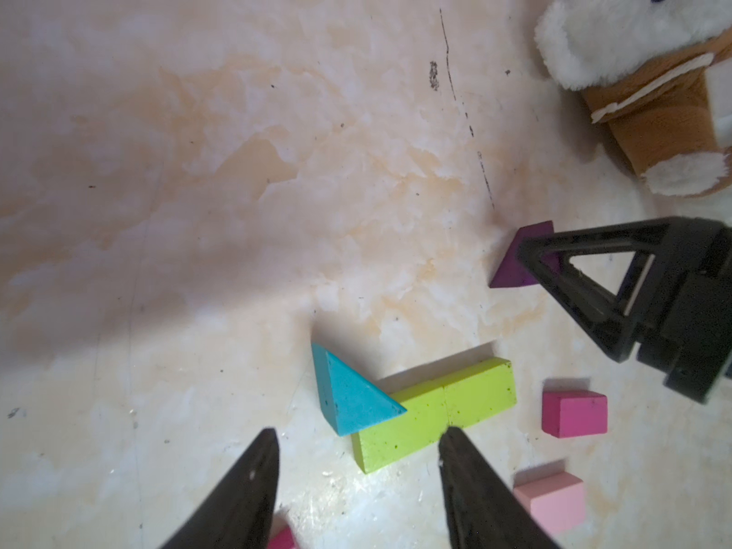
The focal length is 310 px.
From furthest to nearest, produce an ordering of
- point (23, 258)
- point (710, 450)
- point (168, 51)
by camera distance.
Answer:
point (710, 450), point (168, 51), point (23, 258)

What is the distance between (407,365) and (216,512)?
0.151 m

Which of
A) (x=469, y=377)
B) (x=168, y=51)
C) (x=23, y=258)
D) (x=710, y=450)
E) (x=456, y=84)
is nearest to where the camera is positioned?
(x=23, y=258)

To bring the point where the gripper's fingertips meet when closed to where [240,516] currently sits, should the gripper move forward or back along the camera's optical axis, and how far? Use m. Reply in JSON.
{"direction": "back", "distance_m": 0.030}

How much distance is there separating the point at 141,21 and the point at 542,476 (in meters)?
0.379

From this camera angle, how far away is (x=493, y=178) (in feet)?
0.799

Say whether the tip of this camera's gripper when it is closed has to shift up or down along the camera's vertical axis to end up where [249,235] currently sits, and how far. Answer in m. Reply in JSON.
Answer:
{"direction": "up", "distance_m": 0.069}

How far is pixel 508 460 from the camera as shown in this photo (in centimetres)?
23.4

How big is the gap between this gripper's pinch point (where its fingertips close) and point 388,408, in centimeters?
6.9

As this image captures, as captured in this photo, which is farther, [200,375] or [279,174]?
[279,174]

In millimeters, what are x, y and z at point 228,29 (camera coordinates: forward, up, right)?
(167, 127, -76)

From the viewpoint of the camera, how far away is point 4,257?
12.5 cm

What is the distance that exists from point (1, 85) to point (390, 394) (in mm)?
234

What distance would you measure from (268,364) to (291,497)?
0.069 metres

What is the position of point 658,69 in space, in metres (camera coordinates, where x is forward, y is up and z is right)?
(0.228, 0.140, 0.213)

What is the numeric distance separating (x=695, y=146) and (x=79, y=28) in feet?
1.261

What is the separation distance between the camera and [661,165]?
23.6 cm

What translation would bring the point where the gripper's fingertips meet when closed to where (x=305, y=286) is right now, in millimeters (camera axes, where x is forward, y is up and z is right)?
(81, 43, -32)

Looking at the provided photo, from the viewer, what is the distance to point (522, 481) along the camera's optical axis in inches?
9.40

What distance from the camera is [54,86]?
0.439ft

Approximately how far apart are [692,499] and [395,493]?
0.374 meters

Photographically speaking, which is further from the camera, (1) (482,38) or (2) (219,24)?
(1) (482,38)

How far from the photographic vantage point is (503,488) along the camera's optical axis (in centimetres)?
7.1

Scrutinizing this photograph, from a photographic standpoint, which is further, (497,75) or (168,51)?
(497,75)

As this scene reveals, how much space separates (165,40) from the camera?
15.3 centimetres

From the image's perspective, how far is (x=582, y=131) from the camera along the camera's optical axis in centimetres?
29.4

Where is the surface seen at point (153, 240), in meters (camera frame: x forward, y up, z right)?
(0.147, 0.015, -0.103)
